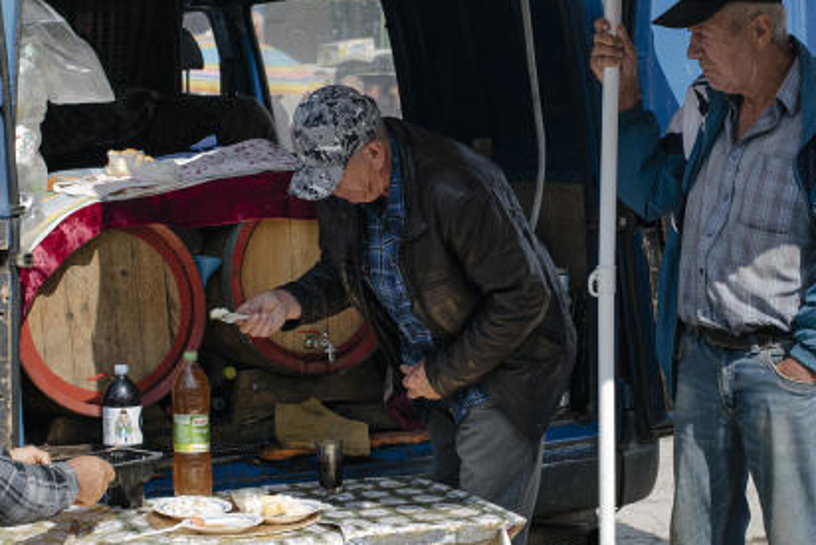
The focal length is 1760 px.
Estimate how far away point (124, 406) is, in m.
4.668
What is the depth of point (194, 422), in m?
4.777
